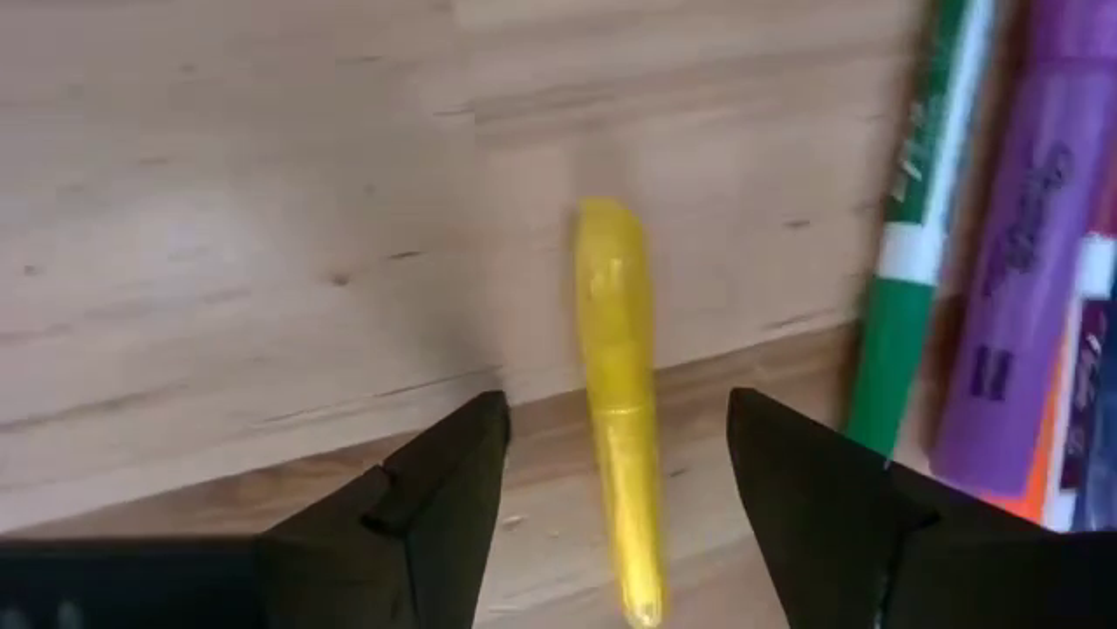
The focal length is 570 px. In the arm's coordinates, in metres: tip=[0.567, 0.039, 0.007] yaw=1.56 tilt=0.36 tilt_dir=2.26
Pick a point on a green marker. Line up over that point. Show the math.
Green marker: at (920, 203)
Spot straight below the gripper: (621, 410)
Gap right in the image ≈ 0.064 m
Gap up in the image ≈ 0.040 m
Image right, in the arm's axes = (cos(yaw), sin(yaw)) = (cos(1.56), sin(1.56)) = (0.011, 1.000)
Image up, in the arm's axes = (-sin(yaw), cos(yaw)) = (-1.000, 0.011)
Move = gap right × image right + gap up × image up = 0.064 × (0.011, 1.000) + 0.040 × (-1.000, 0.011) = (-0.039, 0.064) m
Target = tip + move = (0.567, 0.039) + (-0.039, 0.064) = (0.528, 0.103) m
Length of the move = √((-0.039)² + 0.064²) = 0.075 m
Lined up before moving (within 0.02 m)? 0.075 ≥ 0.02, so no
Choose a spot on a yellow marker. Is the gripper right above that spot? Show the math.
Yellow marker: at (611, 261)
Spot straight below the gripper: (621, 410)
Gap right in the image ≈ -0.003 m
Gap up in the image ≈ 0.029 m
Image right, in the arm's axes = (cos(yaw), sin(yaw)) = (cos(1.56), sin(1.56)) = (0.011, 1.000)
Image up, in the arm's axes = (-sin(yaw), cos(yaw)) = (-1.000, 0.011)
Move = gap right × image right + gap up × image up = -0.003 × (0.011, 1.000) + 0.029 × (-1.000, 0.011) = (-0.029, -0.003) m
Target = tip + move = (0.567, 0.039) + (-0.029, -0.003) = (0.538, 0.036) m
Length of the move = √((-0.029)² + (-0.003)²) = 0.029 m
Lined up (within 0.02 m)? 0.029 ≥ 0.02, so no
